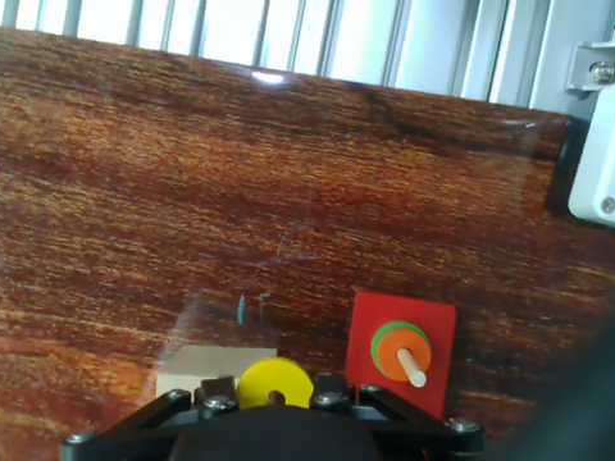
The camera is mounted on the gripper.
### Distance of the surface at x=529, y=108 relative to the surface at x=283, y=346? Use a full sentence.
The estimated distance from the surface at x=529, y=108 to the surface at x=283, y=346 is 208 mm.

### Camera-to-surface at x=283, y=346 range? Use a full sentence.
In this image, the depth of the surface at x=283, y=346 is roughly 361 mm.

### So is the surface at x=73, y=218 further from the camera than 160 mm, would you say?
Yes

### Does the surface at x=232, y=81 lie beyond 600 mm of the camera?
No

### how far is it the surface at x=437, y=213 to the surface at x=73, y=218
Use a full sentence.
The surface at x=437, y=213 and the surface at x=73, y=218 sit about 226 mm from each other.

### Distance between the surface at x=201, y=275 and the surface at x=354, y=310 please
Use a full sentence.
The surface at x=354, y=310 lies at a distance from the surface at x=201, y=275 of about 97 mm.

